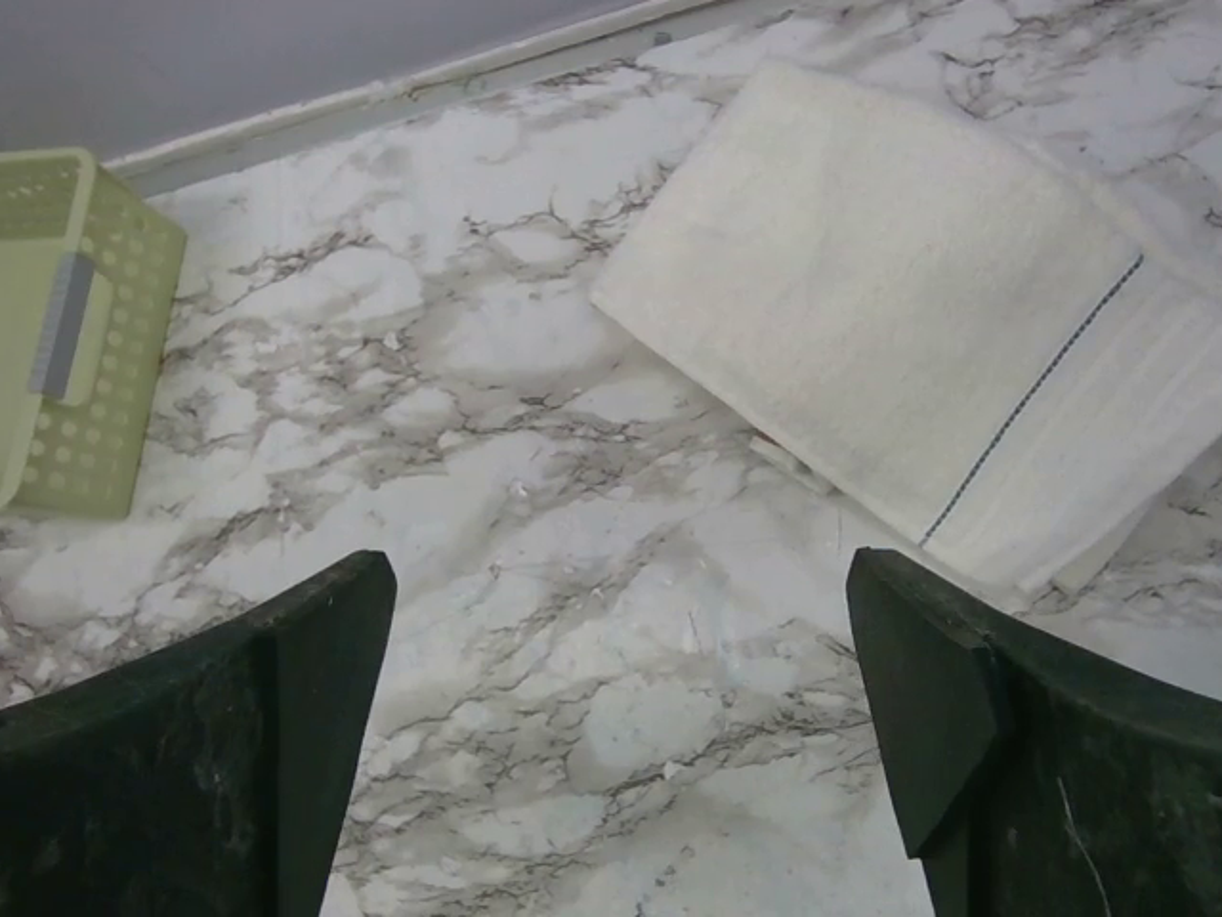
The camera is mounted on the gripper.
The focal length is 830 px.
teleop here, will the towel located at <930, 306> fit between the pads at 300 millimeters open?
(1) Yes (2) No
(1)
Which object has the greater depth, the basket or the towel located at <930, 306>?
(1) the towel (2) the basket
(2)
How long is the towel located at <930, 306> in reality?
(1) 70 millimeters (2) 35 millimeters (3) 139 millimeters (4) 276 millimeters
(4)
